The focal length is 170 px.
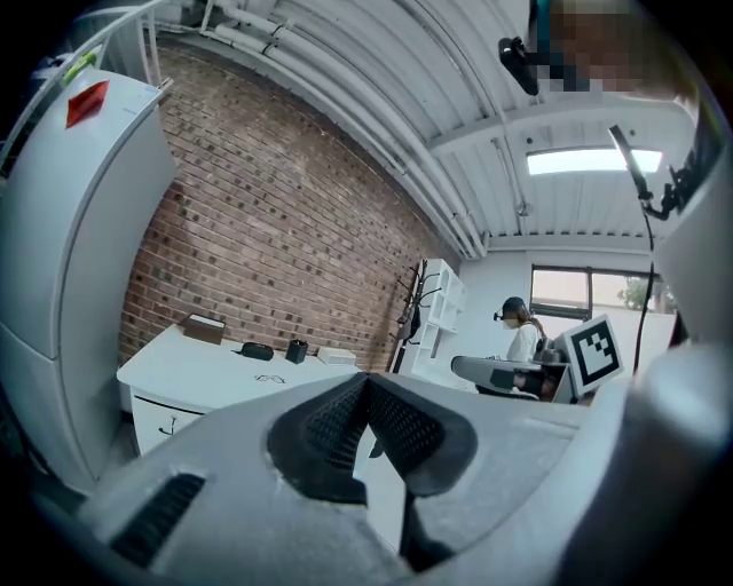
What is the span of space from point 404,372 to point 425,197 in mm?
1811

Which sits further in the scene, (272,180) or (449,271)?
(449,271)

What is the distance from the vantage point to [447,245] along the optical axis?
2.411 meters

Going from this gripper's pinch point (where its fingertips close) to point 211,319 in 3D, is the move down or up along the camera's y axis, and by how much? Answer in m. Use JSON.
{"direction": "down", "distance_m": 0.126}

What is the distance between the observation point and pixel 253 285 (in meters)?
0.913

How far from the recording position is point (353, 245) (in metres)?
1.346

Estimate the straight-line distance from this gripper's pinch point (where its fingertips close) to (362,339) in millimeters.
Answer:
1436

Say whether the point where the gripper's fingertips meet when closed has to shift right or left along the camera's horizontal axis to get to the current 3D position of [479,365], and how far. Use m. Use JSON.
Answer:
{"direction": "right", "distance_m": 0.118}

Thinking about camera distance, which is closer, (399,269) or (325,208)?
(325,208)

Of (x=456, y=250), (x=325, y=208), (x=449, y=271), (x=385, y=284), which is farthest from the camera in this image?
(x=456, y=250)

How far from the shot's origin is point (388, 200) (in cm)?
156.3

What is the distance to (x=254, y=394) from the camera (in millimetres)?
496

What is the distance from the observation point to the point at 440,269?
162.6 cm

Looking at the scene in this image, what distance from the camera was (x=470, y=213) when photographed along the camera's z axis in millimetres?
2084

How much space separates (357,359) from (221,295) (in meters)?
1.159

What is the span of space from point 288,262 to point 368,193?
2.979 ft

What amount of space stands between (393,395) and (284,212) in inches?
46.34

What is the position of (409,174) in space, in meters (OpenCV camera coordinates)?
(0.429, -1.115, 1.503)

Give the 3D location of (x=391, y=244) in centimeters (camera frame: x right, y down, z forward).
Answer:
(24.1, -41.3, 161.8)

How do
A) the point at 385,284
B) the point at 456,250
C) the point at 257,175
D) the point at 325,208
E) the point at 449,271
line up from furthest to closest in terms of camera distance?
the point at 456,250 > the point at 449,271 > the point at 385,284 > the point at 325,208 > the point at 257,175

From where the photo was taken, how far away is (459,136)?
1.077m

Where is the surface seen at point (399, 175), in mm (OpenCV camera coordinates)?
(337, -1137, 1564)

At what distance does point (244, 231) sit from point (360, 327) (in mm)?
1114

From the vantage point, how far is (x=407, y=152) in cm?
126.6

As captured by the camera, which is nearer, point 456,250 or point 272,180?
point 272,180

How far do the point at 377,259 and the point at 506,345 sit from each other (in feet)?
6.617

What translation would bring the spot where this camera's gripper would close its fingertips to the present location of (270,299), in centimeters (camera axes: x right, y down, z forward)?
(-59.2, 2.1, 87.4)
